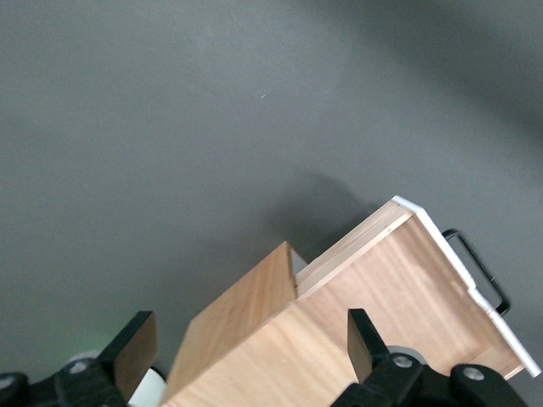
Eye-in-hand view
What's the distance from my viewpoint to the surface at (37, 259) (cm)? 63 cm
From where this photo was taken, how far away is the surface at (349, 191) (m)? 0.58 m
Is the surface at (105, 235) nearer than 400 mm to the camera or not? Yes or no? no
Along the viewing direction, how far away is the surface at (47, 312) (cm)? 66 cm
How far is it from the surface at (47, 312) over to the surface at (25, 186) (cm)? 26 cm
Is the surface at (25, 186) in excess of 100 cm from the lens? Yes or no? no
